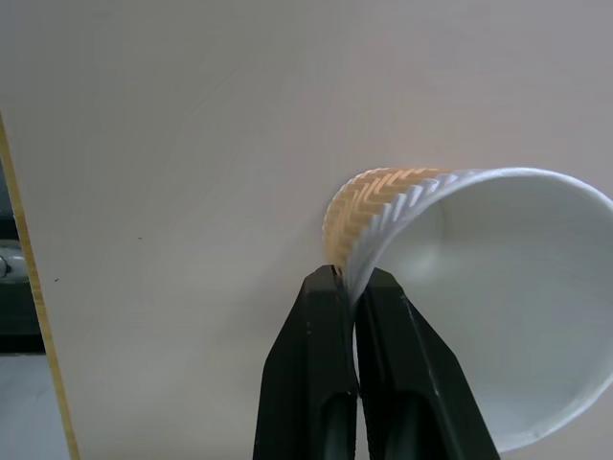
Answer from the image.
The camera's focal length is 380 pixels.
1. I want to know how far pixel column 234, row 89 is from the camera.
0.150 meters
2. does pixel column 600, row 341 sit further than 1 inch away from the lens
yes
